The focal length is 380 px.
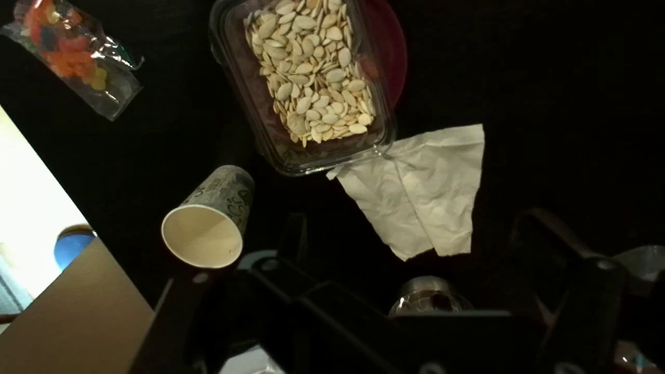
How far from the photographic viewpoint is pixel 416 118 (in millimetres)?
442

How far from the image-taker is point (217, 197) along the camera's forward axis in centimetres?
42.0

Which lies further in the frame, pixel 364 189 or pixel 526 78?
pixel 364 189

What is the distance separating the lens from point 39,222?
1.50 m

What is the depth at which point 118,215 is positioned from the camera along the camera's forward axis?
550mm

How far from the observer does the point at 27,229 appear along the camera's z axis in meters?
1.52

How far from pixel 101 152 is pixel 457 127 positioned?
45.0 cm

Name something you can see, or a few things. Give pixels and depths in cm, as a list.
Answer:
- crumpled napkin (421, 191): 49.1 cm

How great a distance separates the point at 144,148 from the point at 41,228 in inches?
54.67

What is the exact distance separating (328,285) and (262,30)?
1.098 ft

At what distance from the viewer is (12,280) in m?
1.68

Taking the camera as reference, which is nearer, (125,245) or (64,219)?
(125,245)

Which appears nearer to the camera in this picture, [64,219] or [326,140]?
[326,140]

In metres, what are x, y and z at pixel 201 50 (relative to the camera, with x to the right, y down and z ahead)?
(-0.146, -0.152, 0.419)

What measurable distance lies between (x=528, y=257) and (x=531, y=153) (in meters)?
0.35

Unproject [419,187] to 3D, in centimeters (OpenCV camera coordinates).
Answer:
(10.9, -0.1, 48.8)

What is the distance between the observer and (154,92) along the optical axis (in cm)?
44.8

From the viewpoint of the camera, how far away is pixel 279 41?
0.38 m
